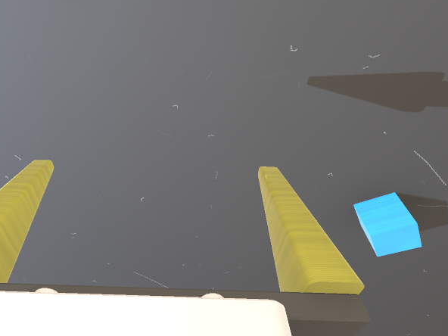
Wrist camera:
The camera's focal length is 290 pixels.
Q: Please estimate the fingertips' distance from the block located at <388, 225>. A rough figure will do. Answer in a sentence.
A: The gap between the jaw tips and the block located at <388, 225> is about 23 centimetres.
